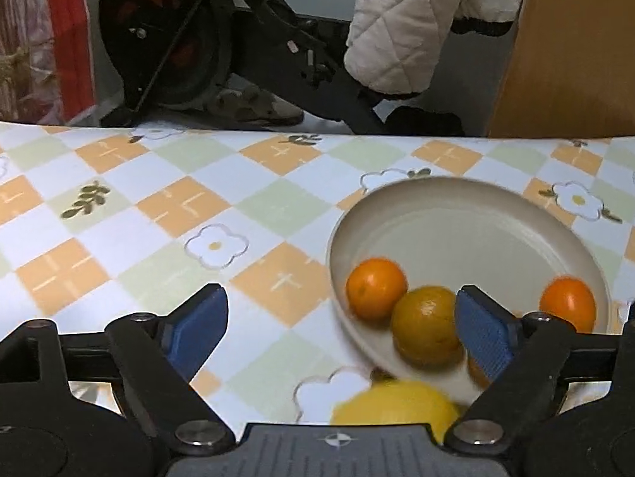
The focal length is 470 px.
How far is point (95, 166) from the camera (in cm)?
38.0
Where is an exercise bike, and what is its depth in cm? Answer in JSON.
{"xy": [176, 34], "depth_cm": 111.4}
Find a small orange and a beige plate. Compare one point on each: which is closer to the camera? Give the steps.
Small orange: at (376, 283), depth ≈ 26.5 cm
Beige plate: at (450, 231), depth ≈ 34.8 cm
Depths: 26.5 < 34.8
Closer: small orange
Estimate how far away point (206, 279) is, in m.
0.300
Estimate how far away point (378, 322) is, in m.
0.268
